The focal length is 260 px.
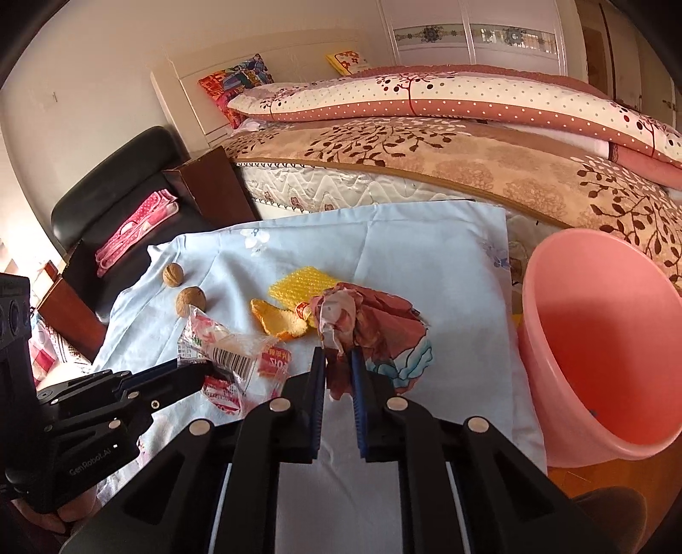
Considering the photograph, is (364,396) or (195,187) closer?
(364,396)

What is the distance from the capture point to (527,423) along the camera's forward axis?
0.387ft

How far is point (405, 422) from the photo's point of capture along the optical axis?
0.070 meters

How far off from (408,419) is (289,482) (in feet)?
0.400

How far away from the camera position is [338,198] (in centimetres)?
62.9

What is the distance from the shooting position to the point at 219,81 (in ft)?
3.115

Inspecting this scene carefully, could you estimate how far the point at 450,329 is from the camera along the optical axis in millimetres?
190

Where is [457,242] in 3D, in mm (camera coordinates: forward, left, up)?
(246, -121, 48)

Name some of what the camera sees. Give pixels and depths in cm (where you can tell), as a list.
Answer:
- orange peel (277, 322): 23.0 cm
- black chair (115, 188)
- brown nightstand (213, 183): 80.0 cm
- pink bin (605, 341)

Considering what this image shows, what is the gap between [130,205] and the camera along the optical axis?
0.918m

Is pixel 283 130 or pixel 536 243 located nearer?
pixel 536 243

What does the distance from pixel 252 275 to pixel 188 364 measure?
0.171m

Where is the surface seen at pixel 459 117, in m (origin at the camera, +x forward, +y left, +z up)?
(0.489, -0.294, 0.419)

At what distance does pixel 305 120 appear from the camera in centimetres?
81.1

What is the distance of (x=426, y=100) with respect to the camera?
497 mm

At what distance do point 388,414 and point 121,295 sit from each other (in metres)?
0.440

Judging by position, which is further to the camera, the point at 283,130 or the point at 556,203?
the point at 283,130

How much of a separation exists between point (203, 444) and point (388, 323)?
3.91 inches
